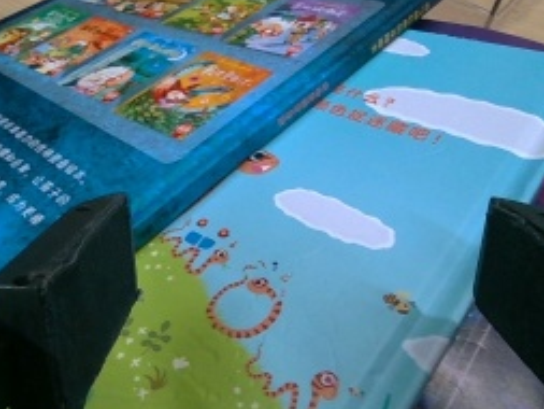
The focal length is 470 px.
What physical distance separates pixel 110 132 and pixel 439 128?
118mm

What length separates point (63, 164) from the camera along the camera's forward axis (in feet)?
0.543

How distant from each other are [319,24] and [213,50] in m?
0.048

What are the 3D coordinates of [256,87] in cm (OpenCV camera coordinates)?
(-0.6, -4.5, 17.9)

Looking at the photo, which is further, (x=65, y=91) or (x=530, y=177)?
(x=65, y=91)

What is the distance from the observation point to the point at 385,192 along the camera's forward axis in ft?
0.461

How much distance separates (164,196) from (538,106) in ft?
0.416

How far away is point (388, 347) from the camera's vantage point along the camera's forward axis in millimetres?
108

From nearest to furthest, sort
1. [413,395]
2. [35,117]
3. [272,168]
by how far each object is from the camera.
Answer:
[413,395]
[272,168]
[35,117]

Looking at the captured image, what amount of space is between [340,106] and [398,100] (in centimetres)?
2.1

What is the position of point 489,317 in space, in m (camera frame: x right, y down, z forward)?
(0.043, 0.022, 0.092)

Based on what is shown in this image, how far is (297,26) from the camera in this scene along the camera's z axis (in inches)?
8.21

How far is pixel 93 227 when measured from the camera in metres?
0.080

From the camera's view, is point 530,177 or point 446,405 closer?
point 446,405

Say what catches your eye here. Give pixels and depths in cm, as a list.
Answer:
- light blue book (349,216): 13.6 cm

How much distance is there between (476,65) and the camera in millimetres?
180

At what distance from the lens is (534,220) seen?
8.3cm

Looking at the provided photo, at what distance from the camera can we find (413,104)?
16.9 cm
